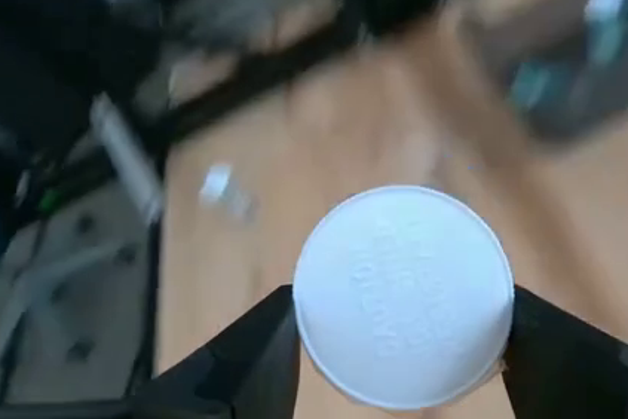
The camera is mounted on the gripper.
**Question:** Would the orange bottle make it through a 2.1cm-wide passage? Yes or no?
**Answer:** no

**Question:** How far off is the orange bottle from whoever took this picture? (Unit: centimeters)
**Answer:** 9.5cm

